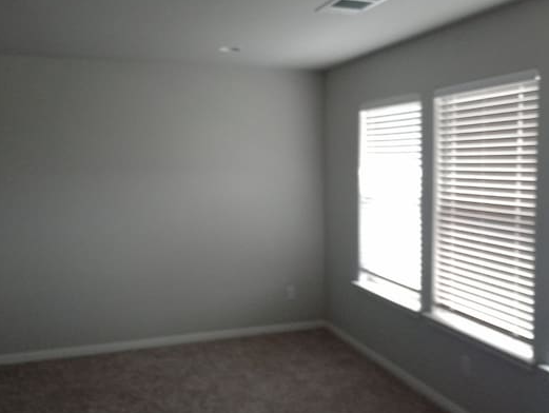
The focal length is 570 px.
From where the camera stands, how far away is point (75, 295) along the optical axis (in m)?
4.78

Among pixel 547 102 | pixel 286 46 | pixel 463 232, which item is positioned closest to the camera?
pixel 547 102

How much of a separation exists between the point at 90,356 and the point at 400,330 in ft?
8.40

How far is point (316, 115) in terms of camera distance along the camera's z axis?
5.37 m

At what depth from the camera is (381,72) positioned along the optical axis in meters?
4.35

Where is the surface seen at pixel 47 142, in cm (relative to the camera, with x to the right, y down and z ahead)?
(-182, -51, 462)

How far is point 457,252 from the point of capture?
3.55m

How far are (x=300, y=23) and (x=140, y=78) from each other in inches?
73.7

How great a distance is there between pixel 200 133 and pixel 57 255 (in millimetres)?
1578

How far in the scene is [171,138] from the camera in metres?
4.95

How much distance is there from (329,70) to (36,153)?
2630 millimetres

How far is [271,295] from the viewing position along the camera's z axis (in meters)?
5.37

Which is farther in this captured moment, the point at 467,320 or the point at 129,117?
the point at 129,117

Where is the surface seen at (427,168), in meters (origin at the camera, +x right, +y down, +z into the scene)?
(1.02, -0.26, 3.79)

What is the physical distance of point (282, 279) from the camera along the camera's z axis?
17.7ft

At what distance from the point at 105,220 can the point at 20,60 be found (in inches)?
56.1

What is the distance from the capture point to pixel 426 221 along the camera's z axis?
3.83 m

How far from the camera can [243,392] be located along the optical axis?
403 cm

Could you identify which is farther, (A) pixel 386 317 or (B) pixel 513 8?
(A) pixel 386 317

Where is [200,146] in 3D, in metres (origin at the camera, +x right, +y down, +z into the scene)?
(-0.65, -0.53, 5.05)

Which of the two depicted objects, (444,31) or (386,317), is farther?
(386,317)

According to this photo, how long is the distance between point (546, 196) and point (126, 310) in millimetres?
3490

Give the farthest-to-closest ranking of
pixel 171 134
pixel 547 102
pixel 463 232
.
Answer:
pixel 171 134 → pixel 463 232 → pixel 547 102
